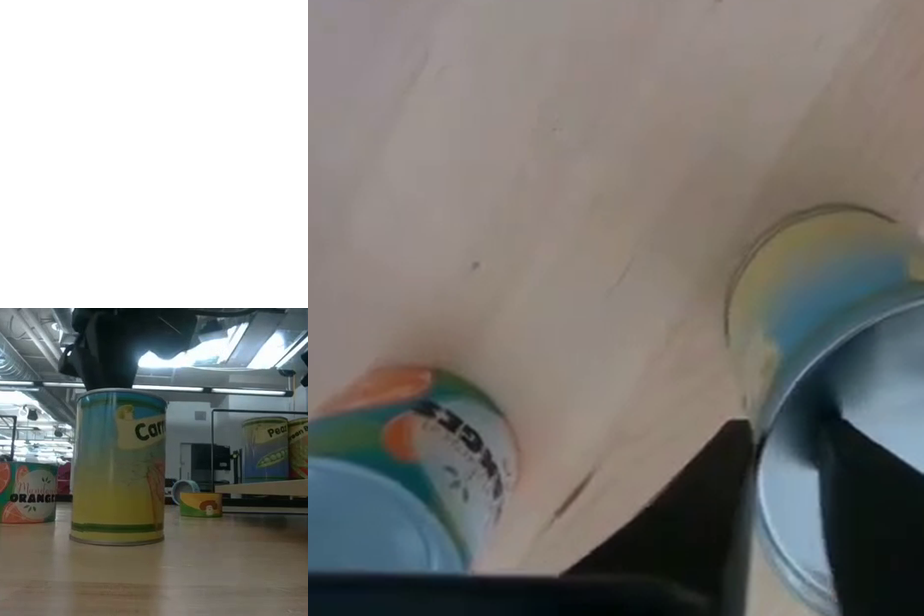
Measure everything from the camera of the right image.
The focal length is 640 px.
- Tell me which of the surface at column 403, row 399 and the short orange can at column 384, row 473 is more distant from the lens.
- The surface at column 403, row 399, by depth.
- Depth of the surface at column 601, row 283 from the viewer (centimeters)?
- It's about 19.0 centimeters away.
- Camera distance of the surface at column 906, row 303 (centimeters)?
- The camera is 8.9 centimeters from the surface at column 906, row 303.
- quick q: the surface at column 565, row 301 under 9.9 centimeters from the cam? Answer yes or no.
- no
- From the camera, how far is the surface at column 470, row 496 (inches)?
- Roughly 6.6 inches.
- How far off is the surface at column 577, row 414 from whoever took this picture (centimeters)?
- It's about 20.3 centimeters away.
